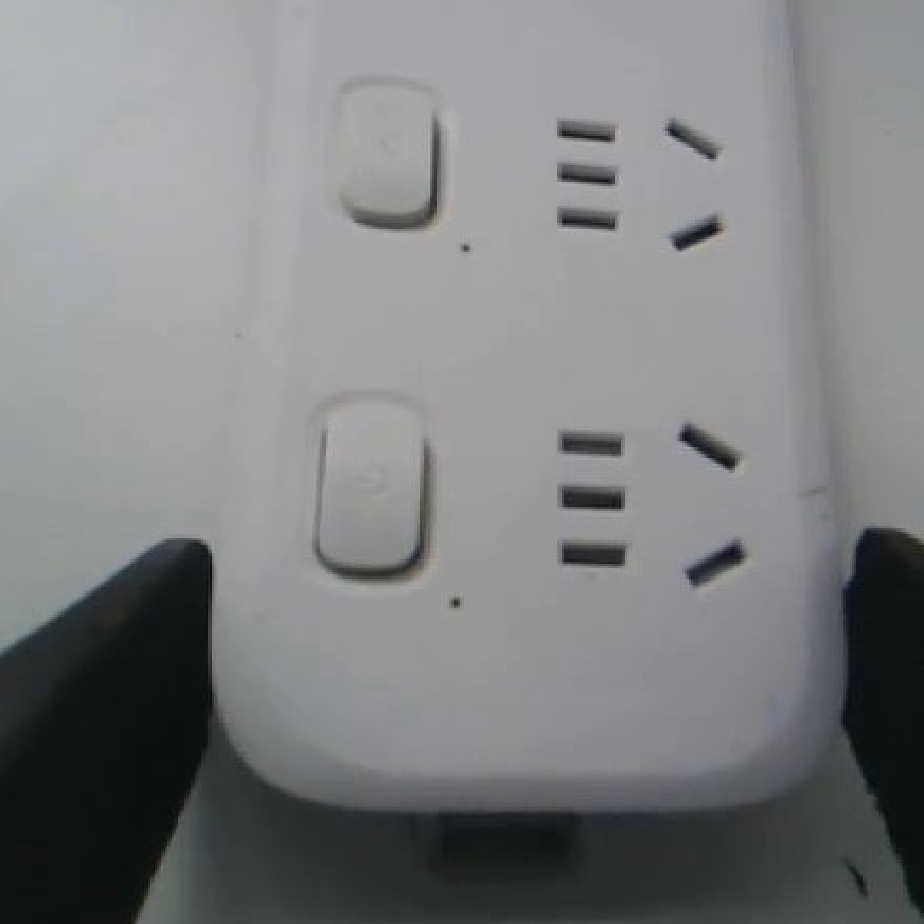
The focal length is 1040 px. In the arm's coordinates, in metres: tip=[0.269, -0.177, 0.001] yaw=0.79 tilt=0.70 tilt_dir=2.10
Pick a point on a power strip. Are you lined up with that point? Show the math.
Power strip: at (524, 338)
Where the gripper would land if it went straight down: (534, 652)
Error right in the picture: about -0.003 m
Error up in the picture: about 0.037 m
Picture right, in the arm's axes = (cos(yaw), sin(yaw)) = (cos(0.79), sin(0.79)) = (0.704, 0.710)
Picture up, in the arm's axes = (-sin(yaw), cos(yaw)) = (-0.710, 0.704)
Move = error right * picture right + error up * picture up = -0.003 * (0.704, 0.710) + 0.037 * (-0.710, 0.704) = (-0.028, 0.024) m
New position = tip + move = (0.269, -0.177) + (-0.028, 0.024) = (0.241, -0.153) m
Distance to move = sqrt((-0.028)^2 + 0.024^2) = 0.037 m
Lined up (within 0.02 m)? 0.037 >= 0.02, so no
